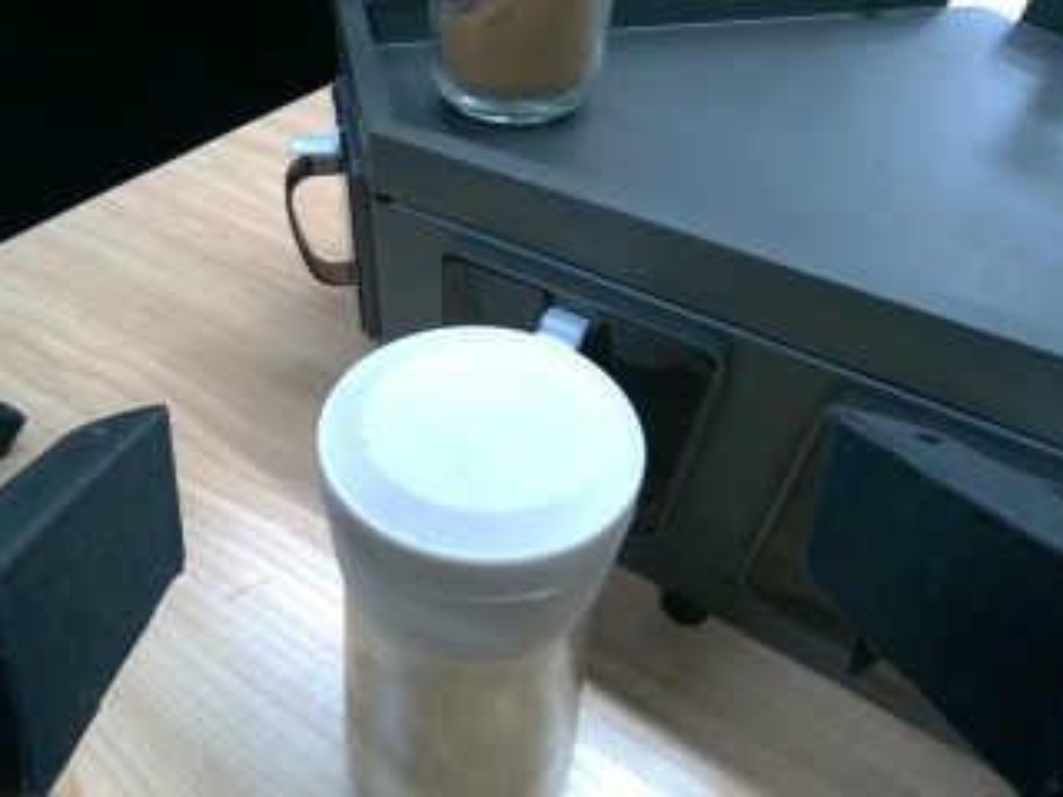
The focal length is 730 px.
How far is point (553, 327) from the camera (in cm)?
17.6
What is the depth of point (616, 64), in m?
0.269
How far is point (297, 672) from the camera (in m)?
0.220
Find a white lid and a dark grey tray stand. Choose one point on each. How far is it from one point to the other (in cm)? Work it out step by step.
White lid: pixel (480, 483), depth ≈ 11.4 cm
Dark grey tray stand: pixel (788, 184), depth ≈ 20.5 cm
Gap across the image ≈ 12.1 cm
Depth gap = 20.5 - 11.4 = 9.1 cm
Straight-line distance = √(gap across the image² + depth gap²) = √(12.1² + 9.1²) = 15.1 cm
